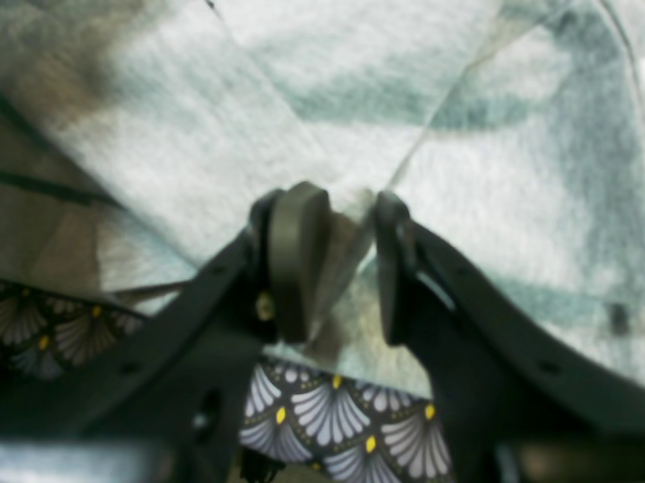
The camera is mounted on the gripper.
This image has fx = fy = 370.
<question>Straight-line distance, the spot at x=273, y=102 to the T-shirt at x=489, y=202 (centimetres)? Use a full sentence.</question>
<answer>The Euclidean distance from the spot at x=273, y=102 to the T-shirt at x=489, y=202 measures 8.2 cm.</answer>
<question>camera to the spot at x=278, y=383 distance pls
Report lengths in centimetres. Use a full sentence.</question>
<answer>The distance between the lens and the spot at x=278, y=383 is 15.1 cm.</answer>
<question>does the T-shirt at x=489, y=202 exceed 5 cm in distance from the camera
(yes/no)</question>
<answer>yes</answer>
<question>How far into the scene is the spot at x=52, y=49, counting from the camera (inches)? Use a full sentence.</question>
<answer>The camera is separated from the spot at x=52, y=49 by 5.7 in.</answer>
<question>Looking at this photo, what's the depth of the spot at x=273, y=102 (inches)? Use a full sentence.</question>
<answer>Measured from the camera, the spot at x=273, y=102 is 5.2 in away.</answer>
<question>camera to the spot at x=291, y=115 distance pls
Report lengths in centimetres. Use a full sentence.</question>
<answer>The estimated depth of the spot at x=291, y=115 from the camera is 13.2 cm.</answer>
